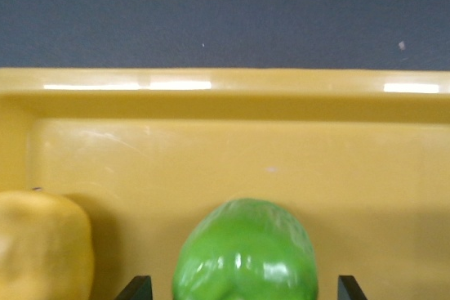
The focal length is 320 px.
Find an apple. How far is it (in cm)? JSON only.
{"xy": [245, 293], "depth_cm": 12.6}
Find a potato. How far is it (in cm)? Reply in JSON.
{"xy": [37, 263], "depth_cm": 15.2}
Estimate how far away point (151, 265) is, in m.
0.202
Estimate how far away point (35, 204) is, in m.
0.160
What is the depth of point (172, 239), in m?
0.201
